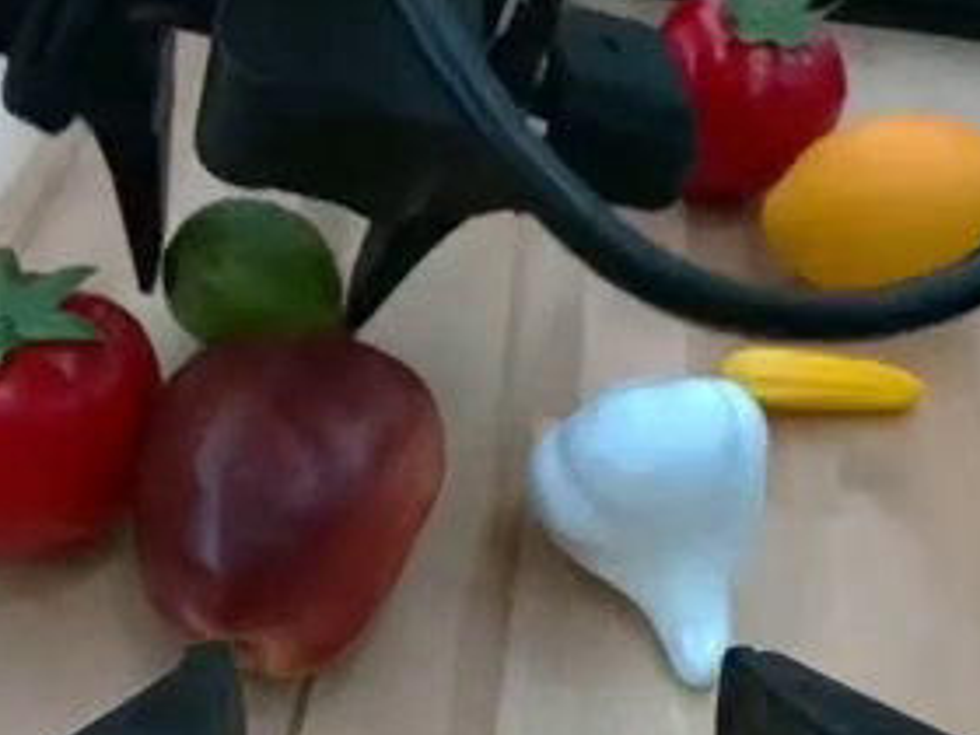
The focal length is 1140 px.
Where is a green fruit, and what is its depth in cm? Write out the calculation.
Location: (253, 271)
Opposite edges: (162, 278), (333, 259)
Span in pixels = sqrt((333 - 162)**2 + (278 - 259)**2) = 172 px
Real span ~ 4.7 cm
Depth = focal length * real span / span in pixels = 1140 * 4.7 / 172 = 31.2 cm
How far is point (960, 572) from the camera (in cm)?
29.9
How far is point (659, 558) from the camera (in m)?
0.265
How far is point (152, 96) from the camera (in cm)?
26.5
